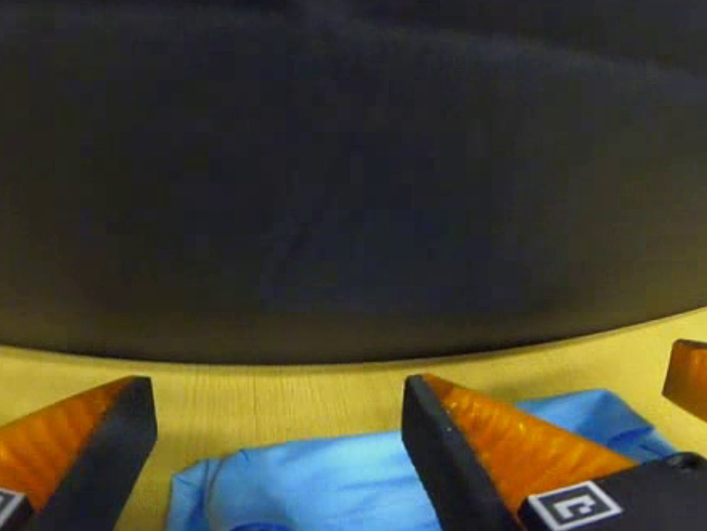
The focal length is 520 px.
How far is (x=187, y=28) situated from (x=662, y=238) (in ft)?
0.881

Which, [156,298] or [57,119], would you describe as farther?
[156,298]

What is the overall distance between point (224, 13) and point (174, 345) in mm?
201

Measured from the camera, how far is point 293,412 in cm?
28.6

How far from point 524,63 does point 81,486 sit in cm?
18.0

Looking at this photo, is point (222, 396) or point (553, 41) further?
point (222, 396)

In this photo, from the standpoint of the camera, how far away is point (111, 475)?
0.109 meters

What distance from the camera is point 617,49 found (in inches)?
6.04

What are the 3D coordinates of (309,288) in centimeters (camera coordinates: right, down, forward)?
(-1.9, 1.2, 23.0)

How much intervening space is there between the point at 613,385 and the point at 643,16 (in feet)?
0.863

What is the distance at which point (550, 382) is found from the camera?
31.9 cm

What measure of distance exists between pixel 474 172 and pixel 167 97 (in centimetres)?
11.2

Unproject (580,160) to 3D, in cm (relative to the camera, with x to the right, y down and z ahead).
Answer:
(9.3, -4.3, 19.3)

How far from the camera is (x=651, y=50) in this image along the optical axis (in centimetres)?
15.7

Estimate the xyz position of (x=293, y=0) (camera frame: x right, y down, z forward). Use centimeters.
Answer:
(-1.5, -7.9, 12.2)

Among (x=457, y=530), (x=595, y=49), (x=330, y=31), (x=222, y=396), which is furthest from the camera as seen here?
(x=222, y=396)

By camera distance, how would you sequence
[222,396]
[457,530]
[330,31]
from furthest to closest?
[222,396] > [330,31] > [457,530]

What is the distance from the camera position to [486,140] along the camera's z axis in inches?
6.87

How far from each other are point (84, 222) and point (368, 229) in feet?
0.358

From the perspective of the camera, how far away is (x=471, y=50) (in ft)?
0.475

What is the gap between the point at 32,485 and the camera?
0.266 ft

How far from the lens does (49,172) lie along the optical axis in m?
0.155

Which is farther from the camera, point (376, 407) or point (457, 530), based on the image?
point (376, 407)
